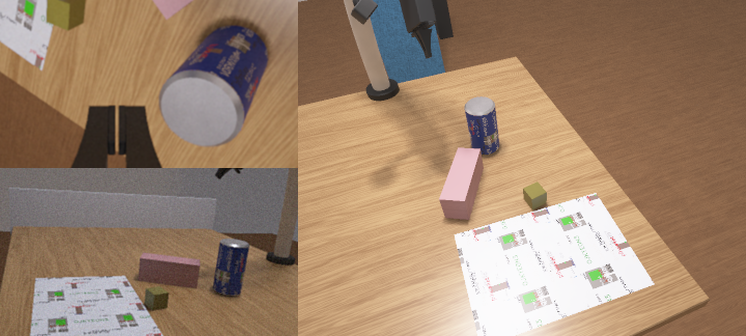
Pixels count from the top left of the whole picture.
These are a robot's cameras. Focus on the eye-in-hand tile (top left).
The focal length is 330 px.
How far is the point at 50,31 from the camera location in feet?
1.470

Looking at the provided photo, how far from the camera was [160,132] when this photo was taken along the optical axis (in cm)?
44.0

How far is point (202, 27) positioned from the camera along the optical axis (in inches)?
13.97

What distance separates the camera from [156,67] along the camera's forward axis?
1.313ft

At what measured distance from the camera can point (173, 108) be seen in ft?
0.863

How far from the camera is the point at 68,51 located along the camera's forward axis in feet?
1.473

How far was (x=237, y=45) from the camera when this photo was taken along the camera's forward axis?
29.3 cm

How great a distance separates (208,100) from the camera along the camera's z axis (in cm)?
24.7

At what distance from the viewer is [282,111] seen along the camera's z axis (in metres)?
0.358
